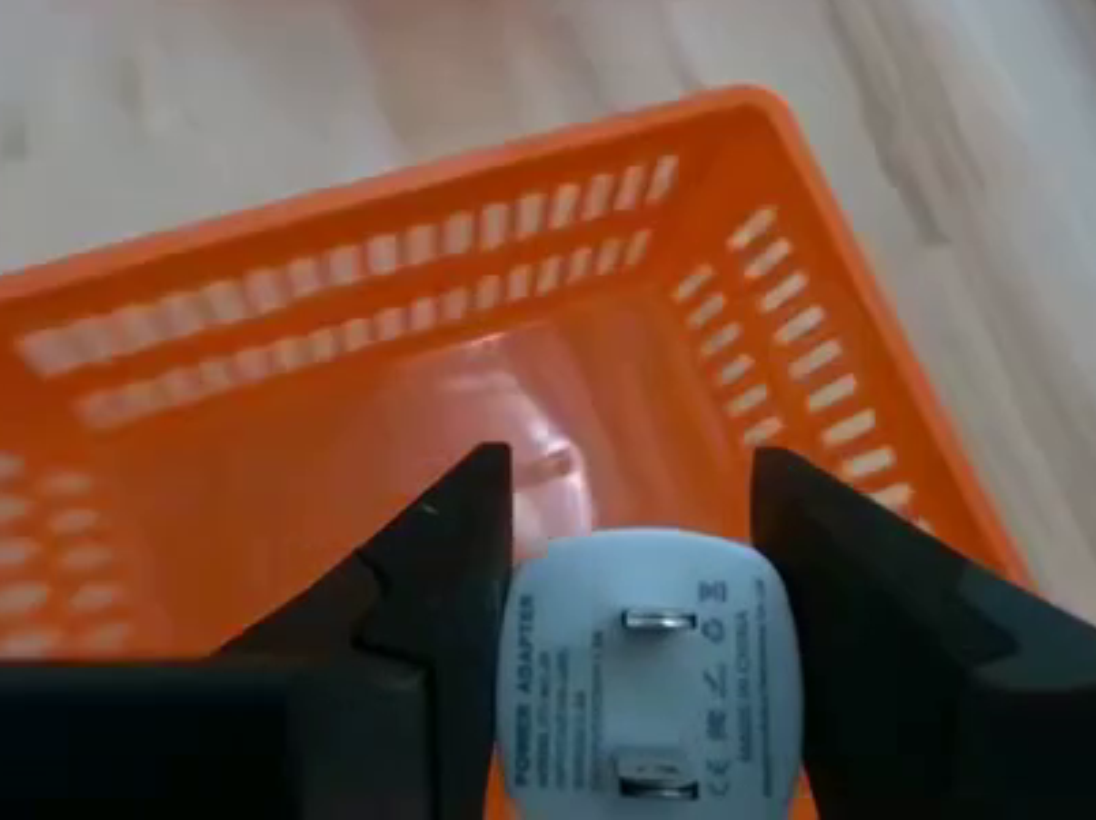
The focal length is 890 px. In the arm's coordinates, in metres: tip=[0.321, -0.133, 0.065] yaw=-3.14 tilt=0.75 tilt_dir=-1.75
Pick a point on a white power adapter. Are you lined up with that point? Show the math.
White power adapter: at (647, 655)
Spot straight below the gripper: (534, 564)
Gap right in the image ≈ -0.005 m, ignoring height (the point only appears right of the landing spot because of the viewpoint)
Gap up in the image ≈ -0.021 m
Image right, in the arm's axes = (cos(yaw), sin(yaw)) = (cos(-3.14), sin(-3.14)) = (-1.000, -0.002)
Image up, in the arm's axes = (-sin(yaw), cos(yaw)) = (0.002, -1.000)
Move = gap right × image right + gap up × image up = -0.005 × (-1.000, -0.002) + (-0.021) × (0.002, -1.000) = (0.005, 0.021) m
Goal = tip + move = (0.321, -0.133) + (0.005, 0.021) = (0.326, -0.112) m
Distance to move = √(0.005² + 0.021²) = 0.022 m
Lined up (within 0.02 m)? 0.022 ≥ 0.02, so no
